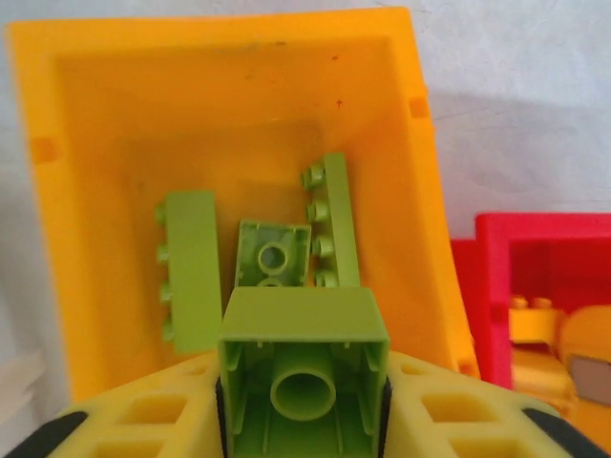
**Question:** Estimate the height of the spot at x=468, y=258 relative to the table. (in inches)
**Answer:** Its height is 2.6 inches.

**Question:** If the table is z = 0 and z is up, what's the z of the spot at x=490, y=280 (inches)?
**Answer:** Its height is 3.1 inches.

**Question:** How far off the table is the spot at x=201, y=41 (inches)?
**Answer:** It's 3.0 inches up.

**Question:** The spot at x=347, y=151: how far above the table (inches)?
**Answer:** It's 1.3 inches up.

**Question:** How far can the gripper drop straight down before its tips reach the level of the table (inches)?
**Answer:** The drop is 3.7 inches.

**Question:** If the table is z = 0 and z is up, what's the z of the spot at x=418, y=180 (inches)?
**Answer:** Its height is 3.0 inches.

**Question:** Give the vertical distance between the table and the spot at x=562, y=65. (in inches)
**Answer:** It's 0.0 inches up.

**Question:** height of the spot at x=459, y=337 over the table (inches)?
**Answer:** It's 3.0 inches up.

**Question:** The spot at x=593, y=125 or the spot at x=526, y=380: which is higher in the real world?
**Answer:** The spot at x=526, y=380 is higher.

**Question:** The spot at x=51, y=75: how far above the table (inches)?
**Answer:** Its height is 3.0 inches.

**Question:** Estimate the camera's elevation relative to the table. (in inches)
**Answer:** The camera is at 7.3 inches.

